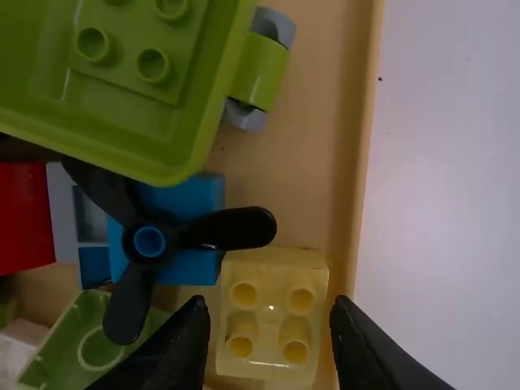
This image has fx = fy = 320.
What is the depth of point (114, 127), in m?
0.079
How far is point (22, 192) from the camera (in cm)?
9.0
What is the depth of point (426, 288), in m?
0.114
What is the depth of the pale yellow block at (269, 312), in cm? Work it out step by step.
Physical span: about 3.1 cm
Endpoints: (218, 306), (322, 319)
Apparent span = sqrt((322 - 218)^2 + (319 - 306)^2) = 105 px
Depth = focal length * physical span / apparent span = 320 * 3.1 / 105 = 9.4 cm
